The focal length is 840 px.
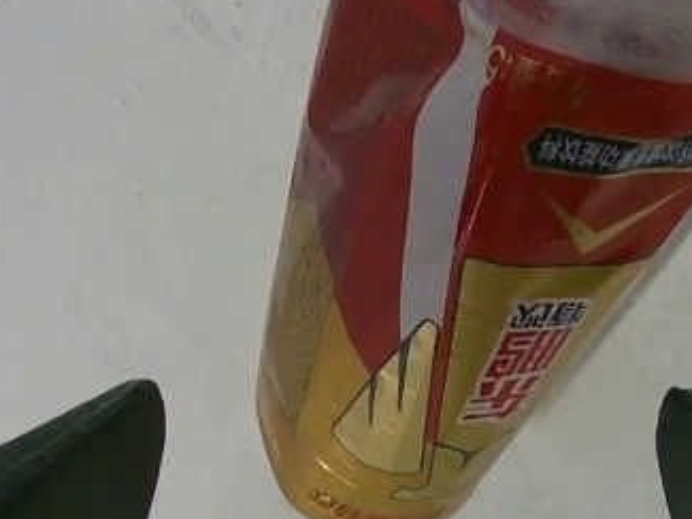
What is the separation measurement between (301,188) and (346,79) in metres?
0.03

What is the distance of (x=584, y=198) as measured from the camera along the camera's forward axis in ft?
0.39

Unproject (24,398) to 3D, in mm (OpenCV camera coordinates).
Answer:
(-154, 67, 416)

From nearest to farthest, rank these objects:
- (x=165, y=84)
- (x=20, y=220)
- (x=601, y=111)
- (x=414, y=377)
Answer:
1. (x=601, y=111)
2. (x=414, y=377)
3. (x=165, y=84)
4. (x=20, y=220)

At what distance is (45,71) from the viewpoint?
11.41 inches

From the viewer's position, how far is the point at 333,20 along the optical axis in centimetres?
14.5

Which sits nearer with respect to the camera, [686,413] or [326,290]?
[686,413]

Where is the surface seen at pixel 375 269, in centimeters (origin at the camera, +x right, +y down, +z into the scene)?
(0.5, 0.2, 14.3)

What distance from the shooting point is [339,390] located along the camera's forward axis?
0.547 ft

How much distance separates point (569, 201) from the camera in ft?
0.39

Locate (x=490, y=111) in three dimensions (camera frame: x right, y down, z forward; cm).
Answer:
(1.9, -2.0, 11.1)

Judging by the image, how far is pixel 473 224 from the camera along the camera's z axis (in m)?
0.12

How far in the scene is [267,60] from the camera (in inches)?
9.04

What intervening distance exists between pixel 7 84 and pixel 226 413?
140 millimetres

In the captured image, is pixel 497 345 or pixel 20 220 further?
pixel 20 220

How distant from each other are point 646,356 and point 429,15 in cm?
11.5

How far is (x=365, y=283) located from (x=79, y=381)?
0.859ft

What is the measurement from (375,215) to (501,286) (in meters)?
0.02

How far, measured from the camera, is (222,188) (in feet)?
0.86

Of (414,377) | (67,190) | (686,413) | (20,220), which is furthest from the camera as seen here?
(20,220)

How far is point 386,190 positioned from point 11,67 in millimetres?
213

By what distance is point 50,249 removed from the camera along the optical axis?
0.34 metres

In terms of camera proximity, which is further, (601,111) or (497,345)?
(497,345)
